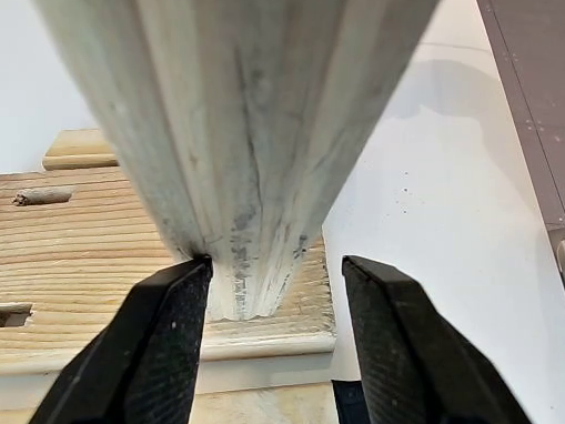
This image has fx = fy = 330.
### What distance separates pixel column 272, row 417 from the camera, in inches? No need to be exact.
About 5 inches.

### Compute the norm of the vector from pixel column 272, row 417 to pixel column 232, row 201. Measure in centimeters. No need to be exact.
Just about 11 centimeters.

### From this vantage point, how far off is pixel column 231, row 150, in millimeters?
Looks like 61 millimeters.

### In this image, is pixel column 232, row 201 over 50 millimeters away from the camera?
Yes.

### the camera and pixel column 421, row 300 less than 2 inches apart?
No.

